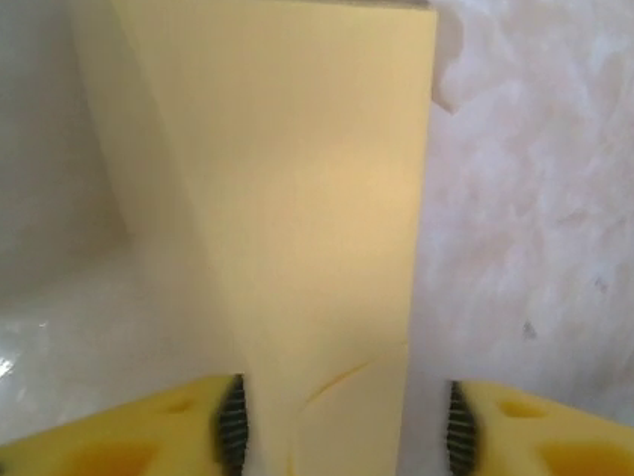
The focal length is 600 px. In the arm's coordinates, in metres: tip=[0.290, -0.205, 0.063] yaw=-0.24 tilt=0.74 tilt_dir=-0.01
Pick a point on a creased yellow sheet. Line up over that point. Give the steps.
Creased yellow sheet: pixel (260, 123)
Where the gripper would land: (196, 295)
Offset right in the picture ≈ 0.017 m
Offset up in the picture ≈ 0.036 m
Picture right, in the arm's axes = (cos(yaw), sin(yaw)) = (cos(-0.24), sin(-0.24)) = (0.971, -0.238)
Picture up, in the arm's axes = (-sin(yaw), cos(yaw)) = (0.238, 0.971)
Move = offset right * picture right + offset up * picture up = 0.017 * (0.971, -0.238) + 0.036 * (0.238, 0.971) = (0.025, 0.031) m
Target = tip + move = (0.290, -0.205) + (0.025, 0.031) = (0.315, -0.174) m
Length of the move = sqrt(0.025^2 + 0.031^2) = 0.040 m
Already lined up (within 0.02 m)? 0.040 >= 0.02, so no
